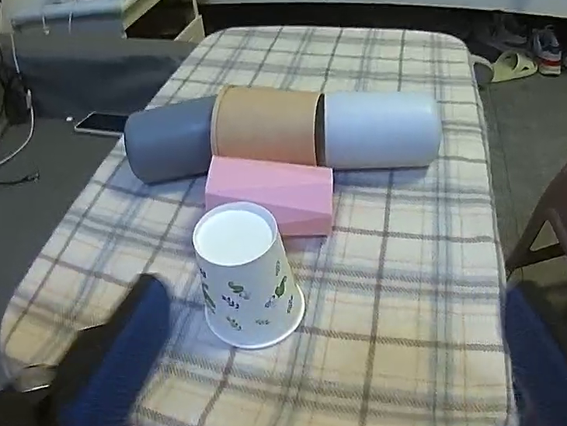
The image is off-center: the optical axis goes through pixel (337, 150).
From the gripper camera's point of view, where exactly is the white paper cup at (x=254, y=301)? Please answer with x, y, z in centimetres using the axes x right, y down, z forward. [-5.2, 9.2, 28.3]
